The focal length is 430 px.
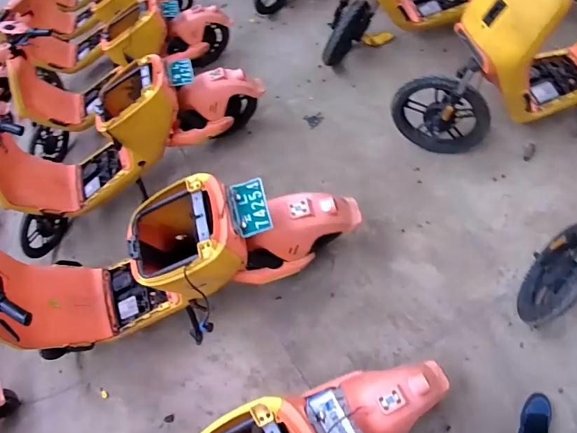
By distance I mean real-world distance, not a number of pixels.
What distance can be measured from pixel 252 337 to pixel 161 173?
36.66 inches

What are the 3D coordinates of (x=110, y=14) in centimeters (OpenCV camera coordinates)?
(-117.3, -126.9, 230.7)

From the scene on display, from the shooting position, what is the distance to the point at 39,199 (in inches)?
69.86

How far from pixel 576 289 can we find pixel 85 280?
160.8 cm

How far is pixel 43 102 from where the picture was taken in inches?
82.75

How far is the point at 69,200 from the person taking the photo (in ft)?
5.913

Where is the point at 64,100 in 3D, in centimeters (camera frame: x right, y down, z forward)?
(-128.9, -68.2, 212.6)

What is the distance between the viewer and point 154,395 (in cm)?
149.2

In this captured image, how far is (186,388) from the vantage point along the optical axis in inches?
57.80

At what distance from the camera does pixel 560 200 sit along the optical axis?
1364 millimetres

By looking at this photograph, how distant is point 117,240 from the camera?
6.475ft

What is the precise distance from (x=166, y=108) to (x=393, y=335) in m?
1.189

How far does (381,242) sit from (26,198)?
1638 mm

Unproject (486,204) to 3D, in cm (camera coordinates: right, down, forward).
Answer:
(70.5, -6.0, 143.1)

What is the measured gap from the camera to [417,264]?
1416mm

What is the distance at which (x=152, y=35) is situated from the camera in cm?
191.1

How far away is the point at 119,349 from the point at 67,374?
1.172 ft
